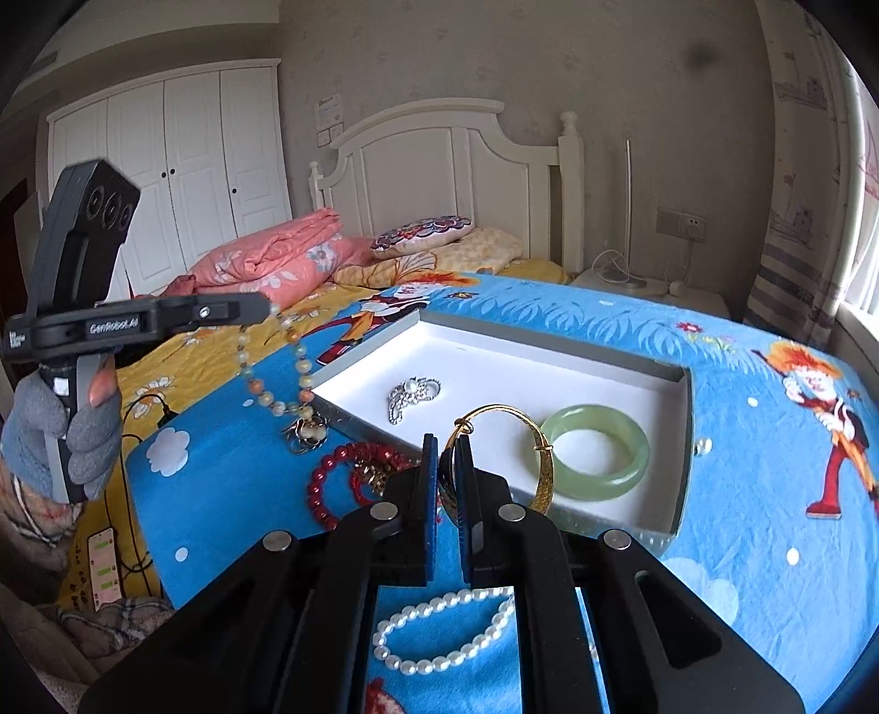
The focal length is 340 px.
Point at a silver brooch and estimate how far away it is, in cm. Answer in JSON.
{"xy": [412, 393], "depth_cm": 27.8}
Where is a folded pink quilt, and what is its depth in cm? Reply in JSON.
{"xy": [275, 258], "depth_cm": 101.1}
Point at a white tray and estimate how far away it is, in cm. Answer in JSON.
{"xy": [605, 352], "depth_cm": 27.5}
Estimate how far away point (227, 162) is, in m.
1.574
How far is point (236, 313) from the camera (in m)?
0.165
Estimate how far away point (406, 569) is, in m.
0.065
